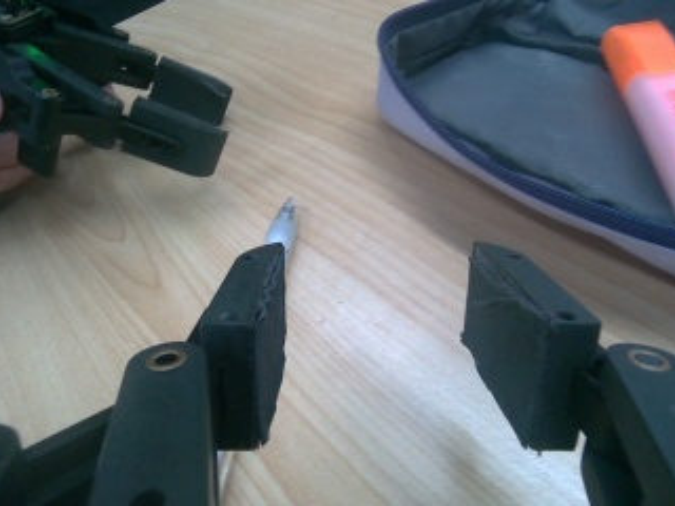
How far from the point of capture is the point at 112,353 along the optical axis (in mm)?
171

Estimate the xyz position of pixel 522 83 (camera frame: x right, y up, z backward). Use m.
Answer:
(0.089, 0.082, -0.220)

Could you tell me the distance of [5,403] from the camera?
0.17 meters

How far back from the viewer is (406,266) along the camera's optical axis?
0.17m

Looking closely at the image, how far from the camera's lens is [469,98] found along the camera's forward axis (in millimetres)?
214

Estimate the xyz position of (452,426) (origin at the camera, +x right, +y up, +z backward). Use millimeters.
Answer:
(33, -51, -133)

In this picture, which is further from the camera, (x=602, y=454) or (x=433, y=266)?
(x=433, y=266)

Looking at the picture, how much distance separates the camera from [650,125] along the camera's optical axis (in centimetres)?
16.8

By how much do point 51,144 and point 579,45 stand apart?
0.793 ft

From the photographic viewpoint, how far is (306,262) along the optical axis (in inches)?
7.21

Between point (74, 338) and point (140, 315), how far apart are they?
2.7 centimetres

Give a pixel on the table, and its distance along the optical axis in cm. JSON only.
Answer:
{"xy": [104, 275], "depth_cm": 19.9}

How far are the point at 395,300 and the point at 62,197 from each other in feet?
0.62

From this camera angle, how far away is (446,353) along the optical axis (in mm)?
148

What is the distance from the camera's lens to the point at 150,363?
0.07 meters

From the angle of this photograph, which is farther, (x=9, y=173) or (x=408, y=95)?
(x=9, y=173)

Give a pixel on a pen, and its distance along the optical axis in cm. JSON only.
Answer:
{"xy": [281, 226], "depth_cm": 18.5}

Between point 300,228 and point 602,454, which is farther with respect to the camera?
point 300,228

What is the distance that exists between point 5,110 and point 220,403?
158 millimetres
